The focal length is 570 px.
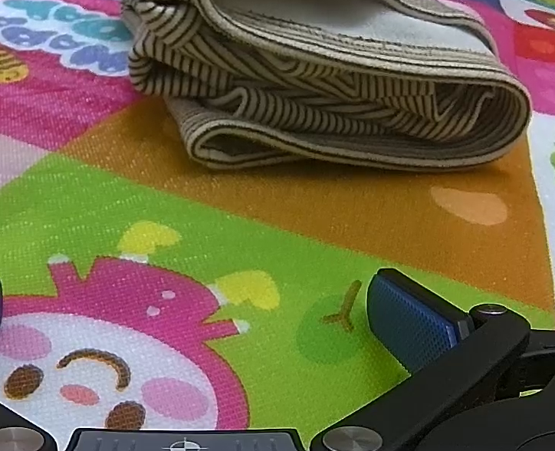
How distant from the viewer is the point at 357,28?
198mm

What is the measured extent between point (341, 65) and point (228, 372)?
109mm

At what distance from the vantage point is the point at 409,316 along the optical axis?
0.122 metres

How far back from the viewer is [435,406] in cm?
7.5

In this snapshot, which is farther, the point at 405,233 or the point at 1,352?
the point at 405,233

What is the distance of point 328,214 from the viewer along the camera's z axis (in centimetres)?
19.7

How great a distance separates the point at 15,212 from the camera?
0.170 meters

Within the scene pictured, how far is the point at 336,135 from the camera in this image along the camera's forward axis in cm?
21.8

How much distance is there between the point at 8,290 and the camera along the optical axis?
14.5 cm

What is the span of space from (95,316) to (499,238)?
143mm

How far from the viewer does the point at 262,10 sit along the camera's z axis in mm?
184

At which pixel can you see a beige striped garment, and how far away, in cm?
(304, 60), 18.6 cm

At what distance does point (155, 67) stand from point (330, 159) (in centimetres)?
7.8

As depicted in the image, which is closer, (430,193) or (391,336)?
(391,336)

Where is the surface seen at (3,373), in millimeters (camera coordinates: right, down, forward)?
(-63, 38, 123)

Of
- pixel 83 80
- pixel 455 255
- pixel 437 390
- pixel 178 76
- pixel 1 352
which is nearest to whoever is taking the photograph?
pixel 437 390

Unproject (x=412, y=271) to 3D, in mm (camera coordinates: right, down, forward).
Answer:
(43, 15, 180)

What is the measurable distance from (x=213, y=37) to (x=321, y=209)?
6.9 centimetres
